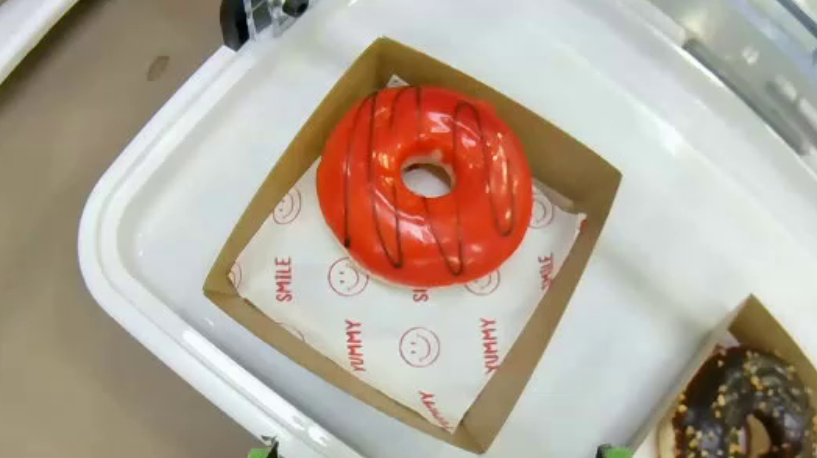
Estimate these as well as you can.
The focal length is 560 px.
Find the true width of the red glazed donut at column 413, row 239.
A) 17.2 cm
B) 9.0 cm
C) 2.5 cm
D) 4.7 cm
B
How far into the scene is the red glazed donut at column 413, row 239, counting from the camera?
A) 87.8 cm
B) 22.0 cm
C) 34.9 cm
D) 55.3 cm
B
